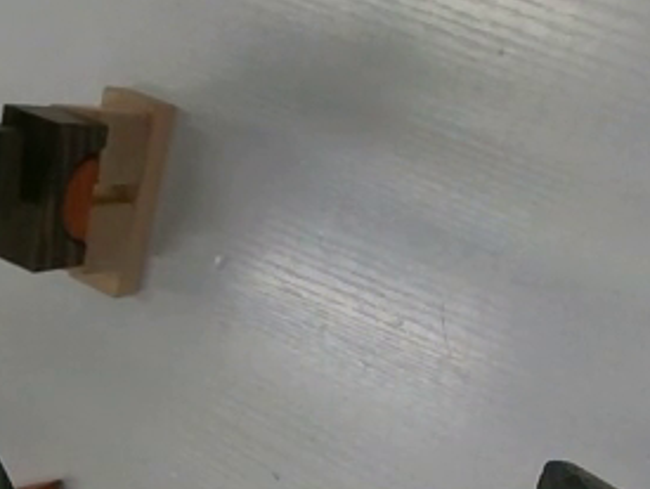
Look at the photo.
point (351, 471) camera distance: 39.0 centimeters.
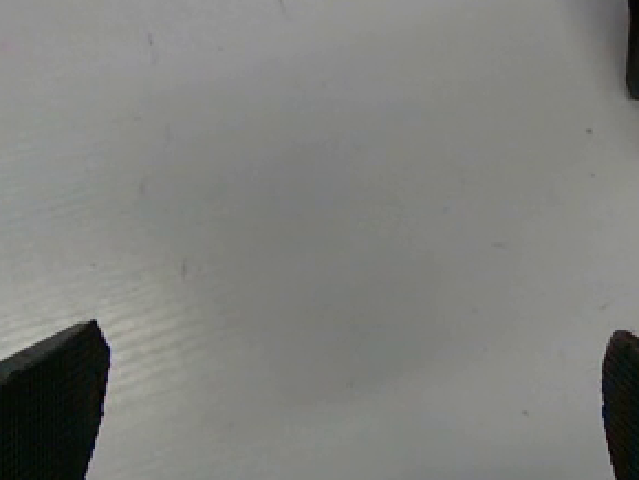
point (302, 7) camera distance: 40.9 centimeters.
